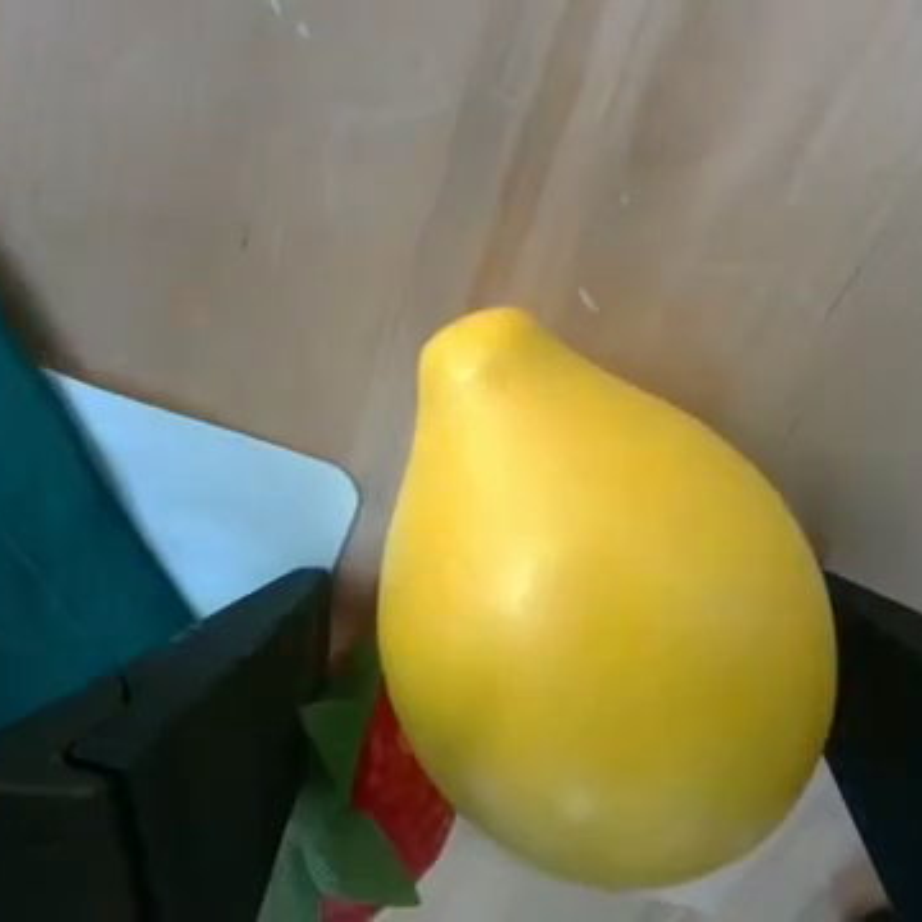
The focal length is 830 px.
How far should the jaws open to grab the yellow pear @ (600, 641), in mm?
50 mm
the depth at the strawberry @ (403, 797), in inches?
4.1 in
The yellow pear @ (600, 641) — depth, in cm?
7.5 cm
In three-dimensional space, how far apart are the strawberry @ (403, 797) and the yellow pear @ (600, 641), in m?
0.044 m
